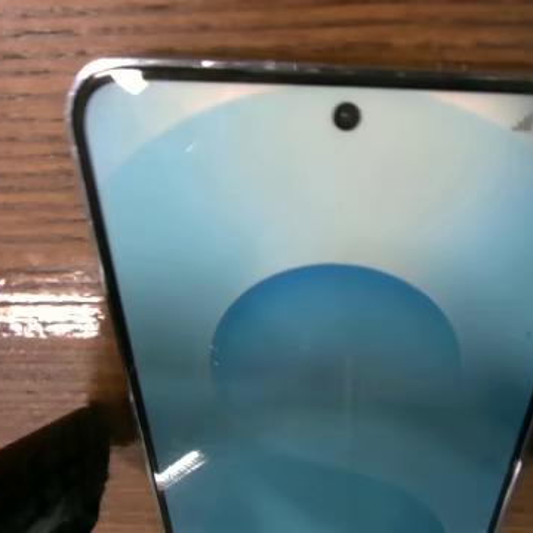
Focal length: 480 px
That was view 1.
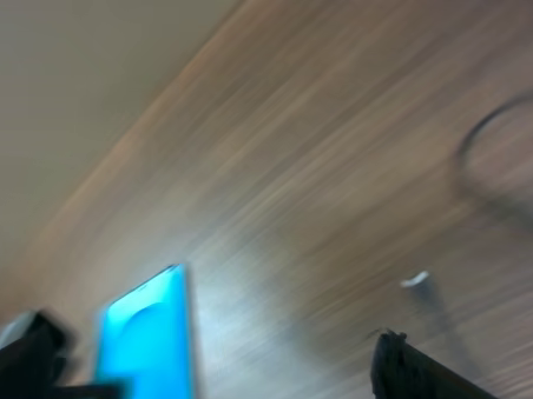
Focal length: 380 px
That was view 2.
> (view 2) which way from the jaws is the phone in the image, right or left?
Left
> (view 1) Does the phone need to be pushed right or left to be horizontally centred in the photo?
Left
